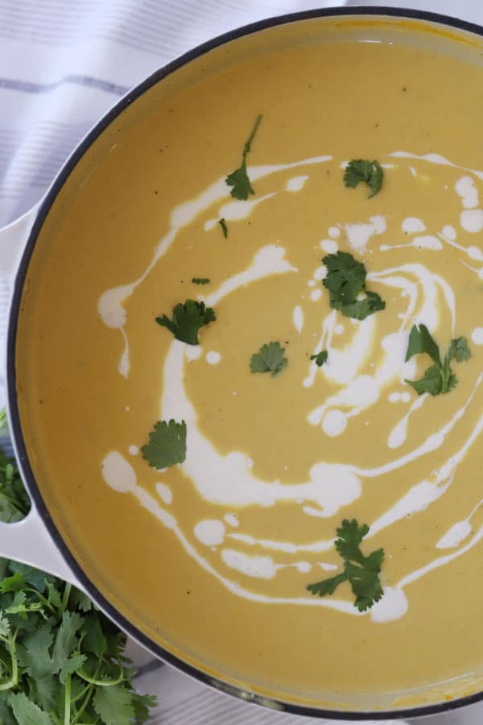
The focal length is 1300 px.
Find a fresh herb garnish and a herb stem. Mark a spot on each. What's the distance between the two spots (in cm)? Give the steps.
Fresh herb garnish: pixel (355, 567), depth: about 58.0 cm
Herb stem: pixel (102, 681), depth: about 55.8 cm
Difference across the image: about 11.9 cm
Depth difference = 58.0 - 55.8 = 2.2 cm
Distance = sqrt(difference across the image^2 + depth difference^2) = sqrt(11.9^2 + 2.2^2) = 12.1 cm
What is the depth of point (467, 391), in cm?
58.2
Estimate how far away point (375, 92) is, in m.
0.564
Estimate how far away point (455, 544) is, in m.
0.582
